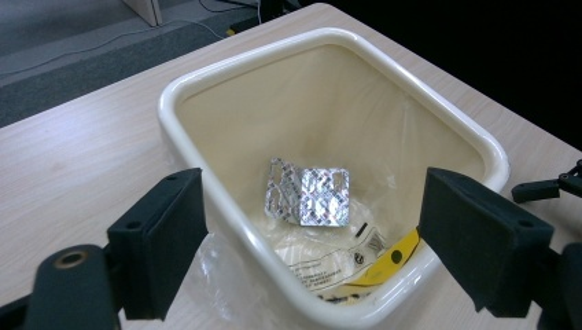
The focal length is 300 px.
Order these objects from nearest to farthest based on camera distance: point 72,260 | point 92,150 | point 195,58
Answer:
1. point 72,260
2. point 92,150
3. point 195,58

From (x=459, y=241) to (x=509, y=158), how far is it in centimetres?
38.1

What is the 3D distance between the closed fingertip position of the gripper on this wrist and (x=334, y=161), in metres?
0.185

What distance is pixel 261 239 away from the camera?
12.4 centimetres

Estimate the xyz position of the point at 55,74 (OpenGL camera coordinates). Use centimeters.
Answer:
(-103.2, 39.6, -129.4)

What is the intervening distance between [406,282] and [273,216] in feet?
0.513

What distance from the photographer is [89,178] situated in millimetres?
292

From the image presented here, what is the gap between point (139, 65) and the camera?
1.394 meters

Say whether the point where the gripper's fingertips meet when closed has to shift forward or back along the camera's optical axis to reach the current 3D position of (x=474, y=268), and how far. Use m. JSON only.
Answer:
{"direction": "back", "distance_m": 0.039}

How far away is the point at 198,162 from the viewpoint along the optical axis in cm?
14.0

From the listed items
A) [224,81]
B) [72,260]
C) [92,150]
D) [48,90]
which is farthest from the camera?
[48,90]

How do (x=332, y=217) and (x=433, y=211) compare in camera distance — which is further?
(x=332, y=217)

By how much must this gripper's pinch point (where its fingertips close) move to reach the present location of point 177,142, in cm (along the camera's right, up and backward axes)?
(-6.5, 1.9, -3.1)

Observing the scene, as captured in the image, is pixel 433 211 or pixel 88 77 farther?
pixel 88 77

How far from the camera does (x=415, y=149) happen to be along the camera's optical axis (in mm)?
222

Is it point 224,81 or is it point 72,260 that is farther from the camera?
point 224,81

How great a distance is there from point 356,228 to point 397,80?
14.5cm

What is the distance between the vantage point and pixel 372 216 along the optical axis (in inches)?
11.52

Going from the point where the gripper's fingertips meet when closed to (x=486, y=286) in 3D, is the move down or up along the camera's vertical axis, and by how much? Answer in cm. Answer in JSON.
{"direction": "down", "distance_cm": 2.2}

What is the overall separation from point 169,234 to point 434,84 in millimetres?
474

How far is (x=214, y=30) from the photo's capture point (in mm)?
1631

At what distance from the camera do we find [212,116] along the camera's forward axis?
0.202 m

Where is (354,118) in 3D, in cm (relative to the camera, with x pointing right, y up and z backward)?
(5.5, 4.0, -25.7)

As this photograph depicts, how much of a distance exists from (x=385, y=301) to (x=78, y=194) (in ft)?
0.952

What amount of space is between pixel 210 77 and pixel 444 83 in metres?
0.405

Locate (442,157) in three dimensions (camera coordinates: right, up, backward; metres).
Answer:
(0.105, 0.005, -0.207)

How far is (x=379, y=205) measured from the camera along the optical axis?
275mm
